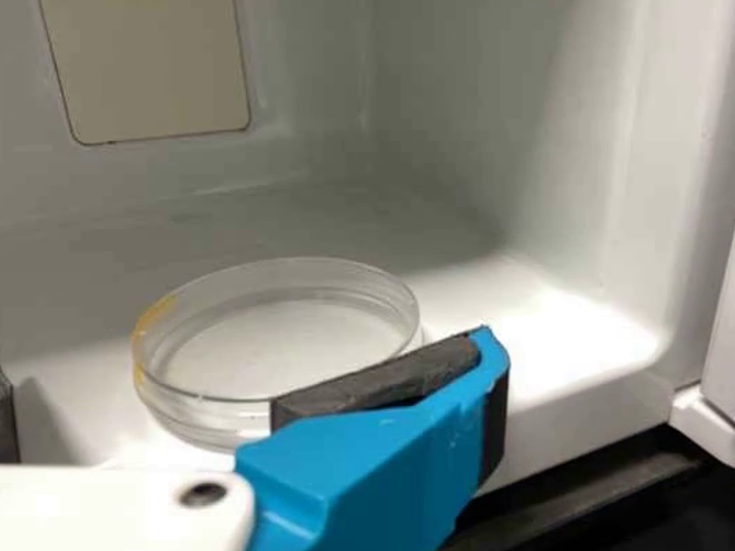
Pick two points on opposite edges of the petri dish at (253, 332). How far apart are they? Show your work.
Physical size ≈ 9.7 cm
Edges: (148, 406), (377, 269)
Apparent size = √((377 − 148)² + (406 − 269)²) = 267 px
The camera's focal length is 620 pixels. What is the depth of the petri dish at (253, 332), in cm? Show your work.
Depth = focal length × physical size ÷ apparent size = 620 × 9.7 ÷ 267 = 22.5 cm
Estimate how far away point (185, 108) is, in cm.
39.0
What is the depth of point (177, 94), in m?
0.39
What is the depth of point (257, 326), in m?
0.24
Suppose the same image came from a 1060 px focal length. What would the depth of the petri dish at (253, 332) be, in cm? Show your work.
Depth = focal length × physical size ÷ apparent size = 1060 × 9.7 ÷ 267 = 38.5 cm
